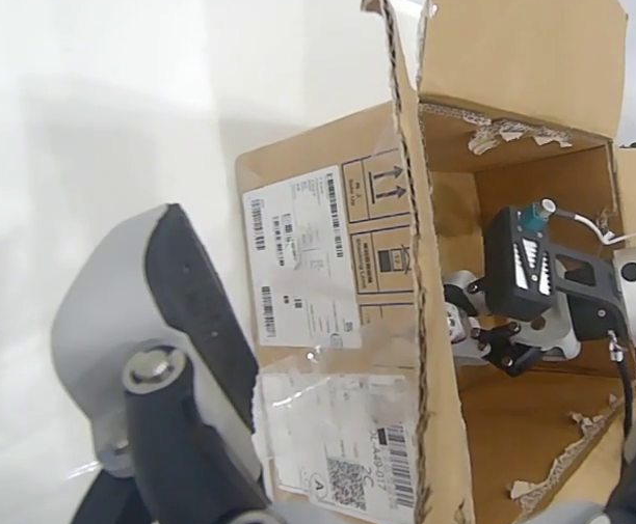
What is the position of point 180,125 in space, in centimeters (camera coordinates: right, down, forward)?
(-8.9, -9.0, 34.3)

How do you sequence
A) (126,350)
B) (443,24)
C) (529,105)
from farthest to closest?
(529,105) > (443,24) > (126,350)

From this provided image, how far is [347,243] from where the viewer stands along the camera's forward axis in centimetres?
27.1

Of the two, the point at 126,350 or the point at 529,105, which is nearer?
the point at 126,350

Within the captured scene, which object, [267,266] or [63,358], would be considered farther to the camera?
[267,266]

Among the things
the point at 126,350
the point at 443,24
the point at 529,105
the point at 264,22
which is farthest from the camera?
the point at 264,22

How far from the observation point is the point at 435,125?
0.29m

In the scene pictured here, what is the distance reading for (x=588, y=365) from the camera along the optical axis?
44.6cm

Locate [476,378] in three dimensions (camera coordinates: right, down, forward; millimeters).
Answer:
(162, 122, 501)

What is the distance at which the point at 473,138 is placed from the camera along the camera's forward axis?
1.092 feet

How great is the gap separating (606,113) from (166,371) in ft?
1.38

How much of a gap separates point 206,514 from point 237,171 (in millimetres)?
309

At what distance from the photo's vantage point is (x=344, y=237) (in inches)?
10.78

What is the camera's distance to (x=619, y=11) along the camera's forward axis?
373 millimetres

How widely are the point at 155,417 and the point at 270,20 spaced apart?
37.3 cm

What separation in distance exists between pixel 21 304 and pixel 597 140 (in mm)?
420

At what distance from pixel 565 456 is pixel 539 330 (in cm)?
8.7

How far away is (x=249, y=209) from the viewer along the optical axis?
35.2cm

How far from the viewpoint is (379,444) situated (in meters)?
0.27

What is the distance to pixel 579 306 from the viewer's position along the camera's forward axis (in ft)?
1.08

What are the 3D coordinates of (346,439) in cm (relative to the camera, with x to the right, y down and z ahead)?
(1.7, 10.0, 29.1)

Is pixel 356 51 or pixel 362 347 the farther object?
pixel 356 51
